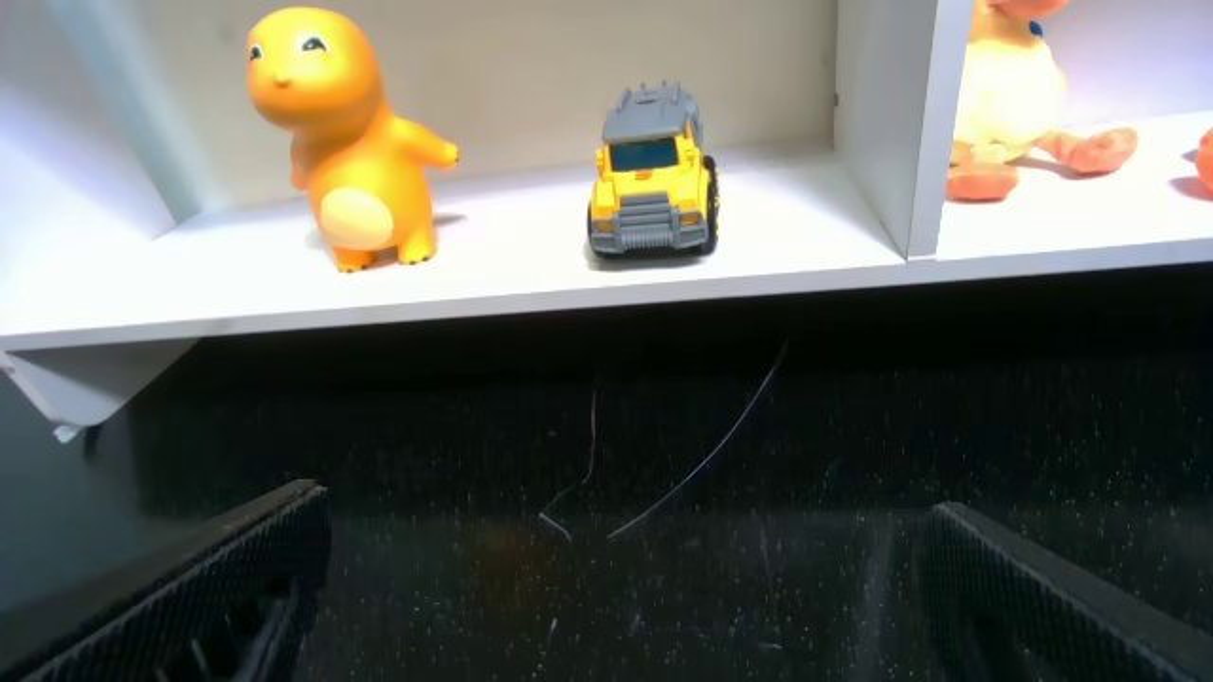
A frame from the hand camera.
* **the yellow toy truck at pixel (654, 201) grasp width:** 58 mm.
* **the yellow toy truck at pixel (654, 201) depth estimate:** 283 mm.
